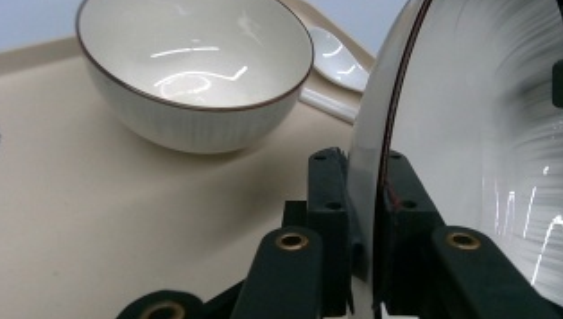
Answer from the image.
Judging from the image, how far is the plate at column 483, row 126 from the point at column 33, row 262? ~21.8 cm
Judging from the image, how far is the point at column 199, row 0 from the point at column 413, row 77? ~15.2 cm
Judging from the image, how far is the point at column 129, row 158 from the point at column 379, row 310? ~18.1 cm
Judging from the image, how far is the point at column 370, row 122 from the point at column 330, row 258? ~3.4 cm
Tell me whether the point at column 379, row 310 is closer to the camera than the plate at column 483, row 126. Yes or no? yes
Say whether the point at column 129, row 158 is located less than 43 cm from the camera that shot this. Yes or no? yes
